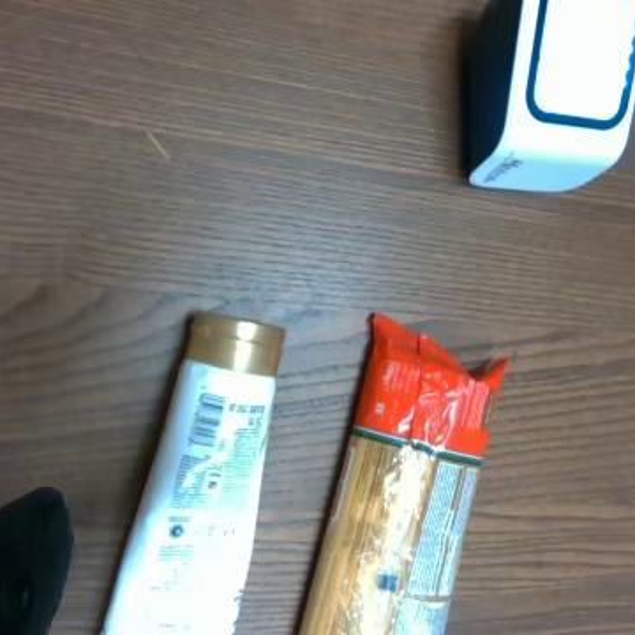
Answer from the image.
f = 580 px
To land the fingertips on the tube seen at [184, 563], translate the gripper 9.0 cm left, 16.3 cm down and 13.1 cm forward.
